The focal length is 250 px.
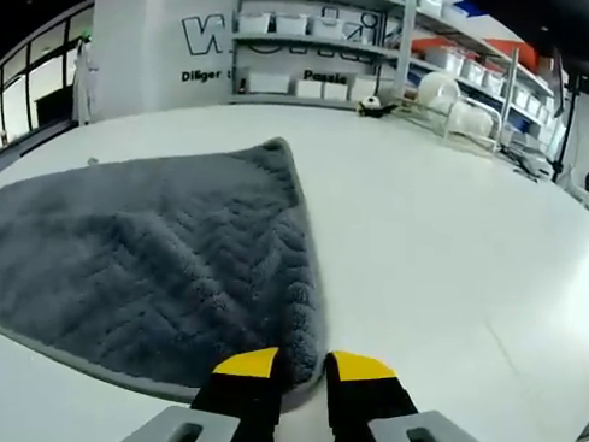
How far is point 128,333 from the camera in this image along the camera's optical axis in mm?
116

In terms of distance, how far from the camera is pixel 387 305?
153 mm

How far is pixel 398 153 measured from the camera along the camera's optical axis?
19.27 inches

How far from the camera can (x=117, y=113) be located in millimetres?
2075

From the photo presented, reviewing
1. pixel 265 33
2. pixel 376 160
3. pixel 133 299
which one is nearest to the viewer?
pixel 133 299

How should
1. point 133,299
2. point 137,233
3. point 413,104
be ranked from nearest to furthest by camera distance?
point 133,299, point 137,233, point 413,104

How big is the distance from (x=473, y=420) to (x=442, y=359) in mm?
46

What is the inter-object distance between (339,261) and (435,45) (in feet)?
11.139

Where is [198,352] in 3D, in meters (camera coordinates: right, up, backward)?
(-0.052, -0.069, -0.116)

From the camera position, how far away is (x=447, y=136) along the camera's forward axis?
0.662m

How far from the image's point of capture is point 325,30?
178.8 centimetres

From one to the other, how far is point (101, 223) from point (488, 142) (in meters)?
1.044

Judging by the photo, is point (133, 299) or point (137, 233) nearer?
point (133, 299)

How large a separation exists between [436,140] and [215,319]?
87.4 centimetres

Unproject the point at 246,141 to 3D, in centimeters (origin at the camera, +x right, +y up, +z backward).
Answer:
(-9.0, 15.0, -45.7)

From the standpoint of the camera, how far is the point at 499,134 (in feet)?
2.161

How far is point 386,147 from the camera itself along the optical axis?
518 mm

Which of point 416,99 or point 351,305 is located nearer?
point 351,305

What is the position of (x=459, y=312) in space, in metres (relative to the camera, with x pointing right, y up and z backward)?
(0.119, -0.064, -0.147)

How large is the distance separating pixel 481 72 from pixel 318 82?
184.5 cm

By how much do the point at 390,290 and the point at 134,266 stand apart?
18.8cm

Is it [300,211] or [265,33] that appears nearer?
[300,211]

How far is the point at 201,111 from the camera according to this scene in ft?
2.739
